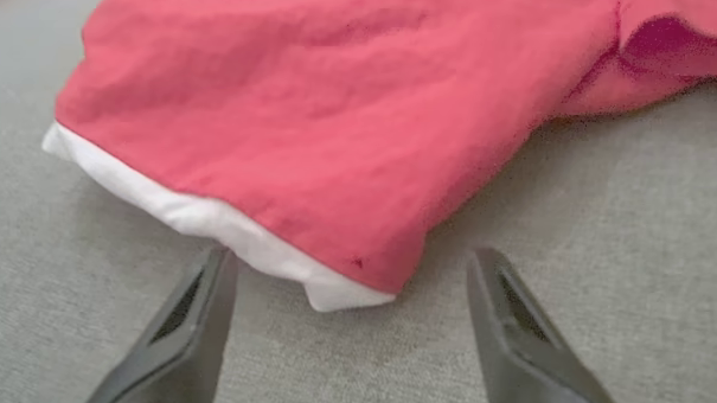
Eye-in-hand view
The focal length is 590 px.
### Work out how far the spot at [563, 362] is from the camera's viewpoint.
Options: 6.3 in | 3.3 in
3.3 in

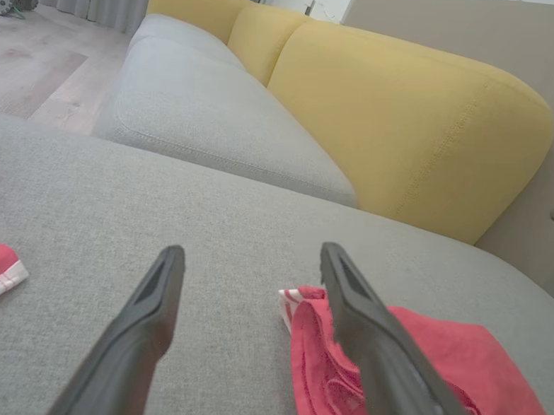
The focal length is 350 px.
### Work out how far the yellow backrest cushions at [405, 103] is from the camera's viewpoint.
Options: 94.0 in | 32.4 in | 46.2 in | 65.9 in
32.4 in

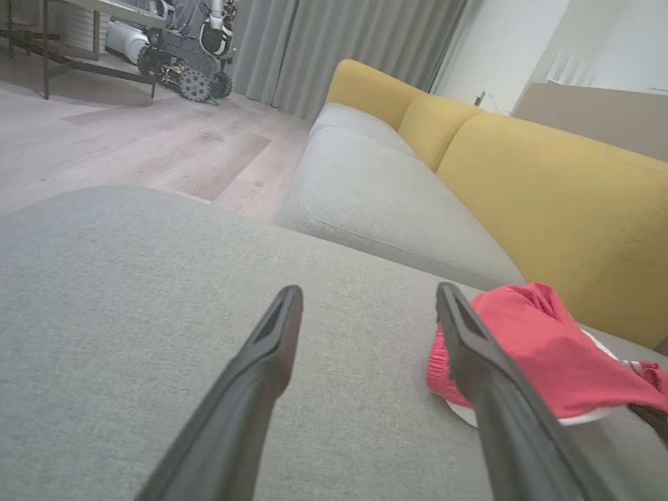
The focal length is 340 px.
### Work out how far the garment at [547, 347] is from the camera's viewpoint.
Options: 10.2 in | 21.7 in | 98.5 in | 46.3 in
10.2 in

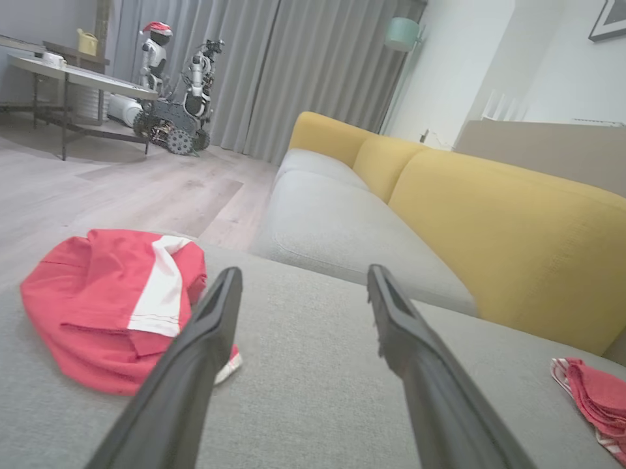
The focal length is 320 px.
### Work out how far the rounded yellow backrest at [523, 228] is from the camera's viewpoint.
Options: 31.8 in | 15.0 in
31.8 in

